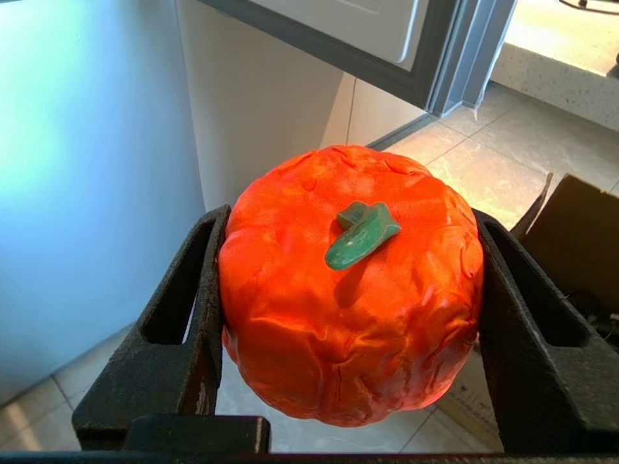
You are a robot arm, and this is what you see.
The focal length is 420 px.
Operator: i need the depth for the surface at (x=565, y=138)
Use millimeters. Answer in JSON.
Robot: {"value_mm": 1897}
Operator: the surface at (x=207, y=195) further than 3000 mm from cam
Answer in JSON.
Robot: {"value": false}
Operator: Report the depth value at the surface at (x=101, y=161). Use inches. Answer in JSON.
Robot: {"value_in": 30.2}
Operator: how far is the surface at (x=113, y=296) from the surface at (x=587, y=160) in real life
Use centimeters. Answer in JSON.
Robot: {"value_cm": 190.9}
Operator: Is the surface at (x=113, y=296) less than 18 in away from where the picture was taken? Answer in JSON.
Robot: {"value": false}
